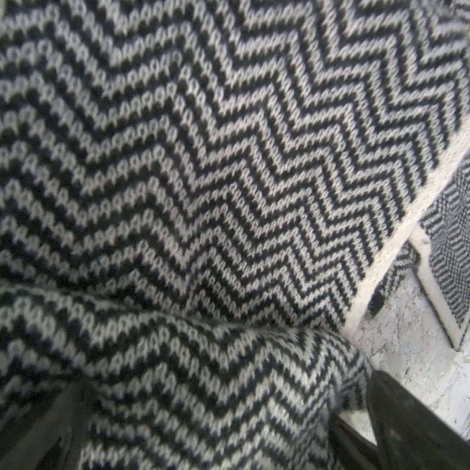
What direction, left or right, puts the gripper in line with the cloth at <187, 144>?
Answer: left
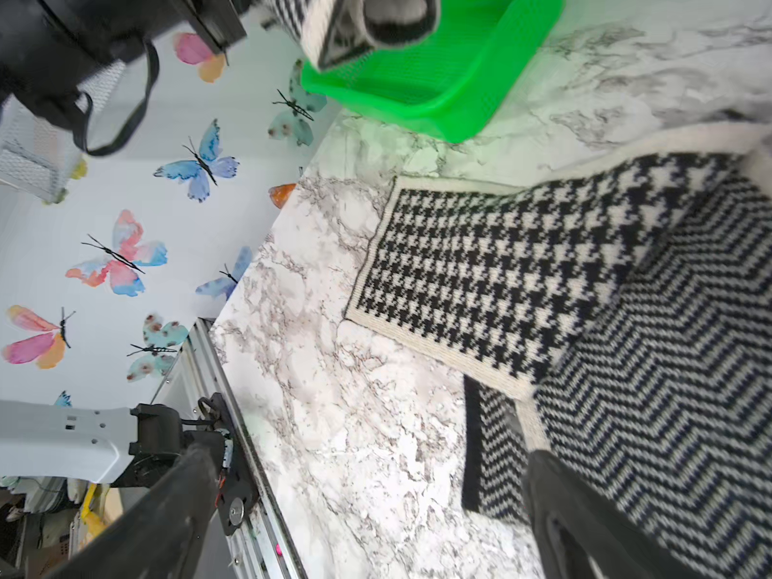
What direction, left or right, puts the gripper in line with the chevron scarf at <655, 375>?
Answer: right
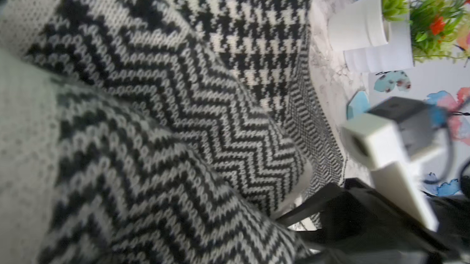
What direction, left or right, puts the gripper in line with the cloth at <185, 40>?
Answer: left
